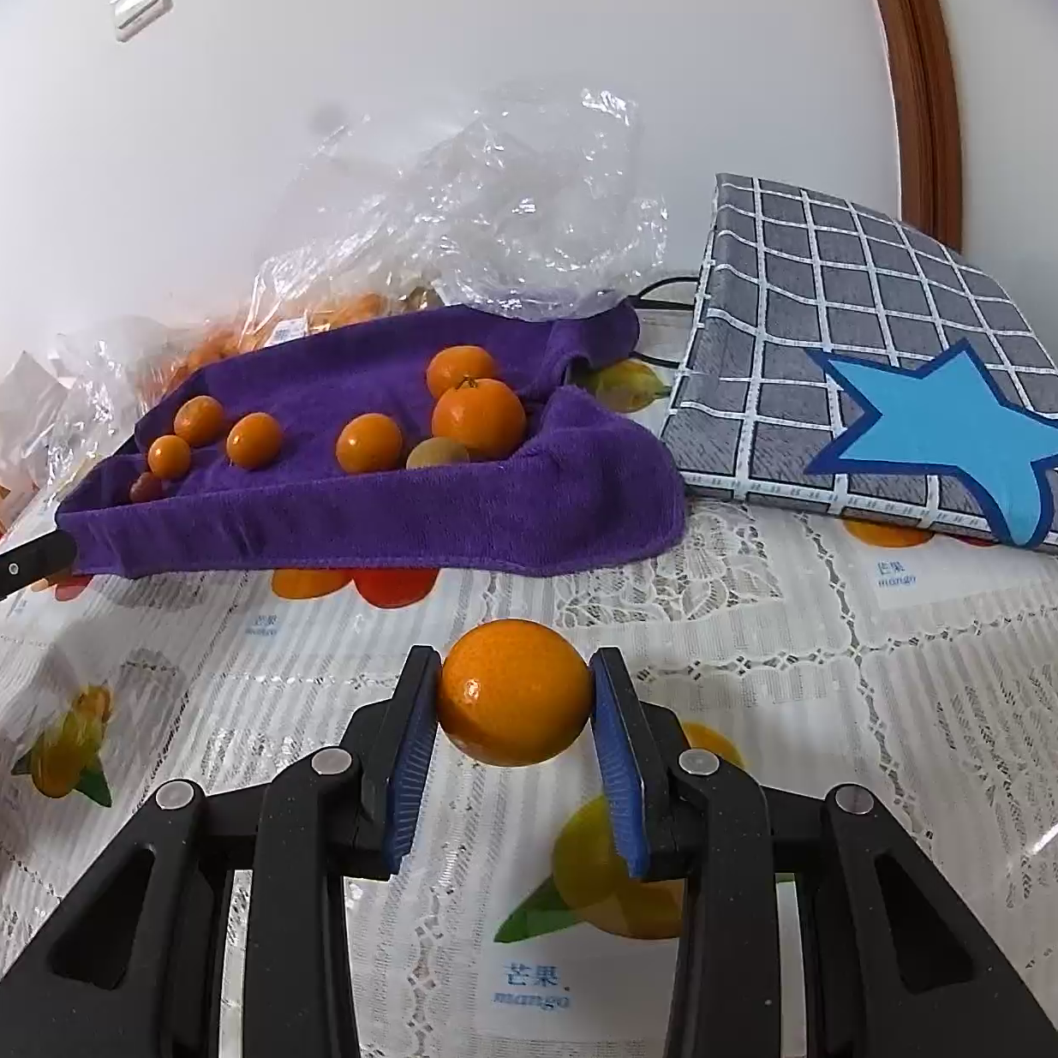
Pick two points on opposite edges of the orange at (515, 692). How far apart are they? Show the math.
True size ≈ 3.3 cm
Opposite edges: (515, 618), (515, 767)
Apparent size = 767 - 618 = 149 px
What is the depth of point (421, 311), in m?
0.35
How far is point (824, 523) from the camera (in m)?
0.18
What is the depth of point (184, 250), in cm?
48.7
